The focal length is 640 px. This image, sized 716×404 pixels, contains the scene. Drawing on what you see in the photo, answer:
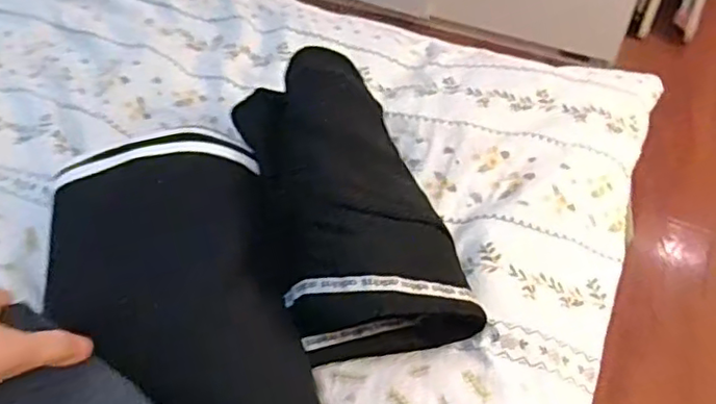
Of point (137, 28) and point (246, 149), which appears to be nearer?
point (246, 149)

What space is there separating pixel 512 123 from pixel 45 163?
0.430m

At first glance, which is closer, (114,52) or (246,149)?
(246,149)

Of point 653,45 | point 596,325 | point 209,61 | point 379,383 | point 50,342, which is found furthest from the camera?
point 653,45

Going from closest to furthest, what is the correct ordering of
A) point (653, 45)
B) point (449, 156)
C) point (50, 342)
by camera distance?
point (50, 342), point (449, 156), point (653, 45)

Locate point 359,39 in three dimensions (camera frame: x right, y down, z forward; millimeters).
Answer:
(2, -175, 691)

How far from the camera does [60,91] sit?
25.62 inches

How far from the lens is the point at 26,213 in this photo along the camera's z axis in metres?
0.536

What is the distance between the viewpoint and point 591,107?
616 millimetres

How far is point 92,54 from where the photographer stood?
68.9 cm

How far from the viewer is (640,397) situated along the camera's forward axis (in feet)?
3.510

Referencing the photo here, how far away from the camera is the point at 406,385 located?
17.71 inches

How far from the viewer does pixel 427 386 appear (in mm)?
449

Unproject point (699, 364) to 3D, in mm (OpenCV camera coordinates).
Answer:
(541, 258, 1020)

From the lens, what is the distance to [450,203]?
0.560 meters

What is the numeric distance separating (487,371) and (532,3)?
1069 millimetres

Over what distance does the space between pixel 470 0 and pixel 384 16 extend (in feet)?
0.699

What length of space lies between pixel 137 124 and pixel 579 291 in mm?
429

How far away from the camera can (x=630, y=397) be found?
3.533 feet

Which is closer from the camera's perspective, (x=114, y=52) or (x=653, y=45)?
(x=114, y=52)

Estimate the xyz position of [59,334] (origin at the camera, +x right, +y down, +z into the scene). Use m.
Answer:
(-0.179, 0.080, 0.387)

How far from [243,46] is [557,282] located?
399 millimetres

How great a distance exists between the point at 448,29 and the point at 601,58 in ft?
1.102
